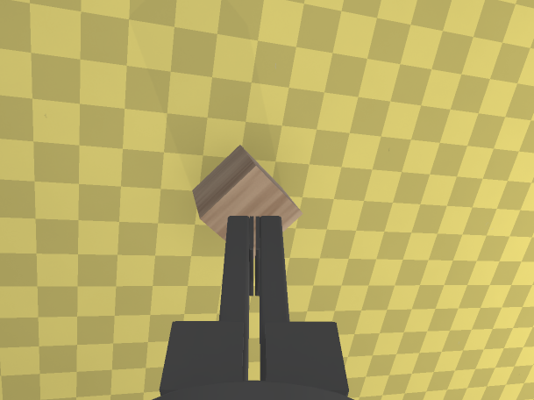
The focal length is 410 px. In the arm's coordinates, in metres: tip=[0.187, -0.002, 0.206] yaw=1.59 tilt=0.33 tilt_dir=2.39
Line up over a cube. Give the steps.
Cube: at (241, 194)
Spot straight below the gripper: (211, 151)
Gap right in the picture ≈ 0.009 m
Gap up in the picture ≈ -0.012 m
Picture right, in the arm's axes = (cos(yaw), sin(yaw)) = (cos(1.59), sin(1.59)) = (-0.019, 1.000)
Picture up, in the arm's axes = (-sin(yaw), cos(yaw)) = (-1.000, -0.019)
Move = gap right * picture right + gap up * picture up = 0.009 * (-0.019, 1.000) + (-0.012) * (-1.000, -0.019) = (0.012, 0.009) m
Target = tip + move = (0.187, -0.002) + (0.012, 0.009) = (0.199, 0.007) m
Length of the move = sqrt(0.012^2 + 0.009^2) = 0.015 m
Already lined up (within 0.02 m)? 0.015 < 0.02, so yes
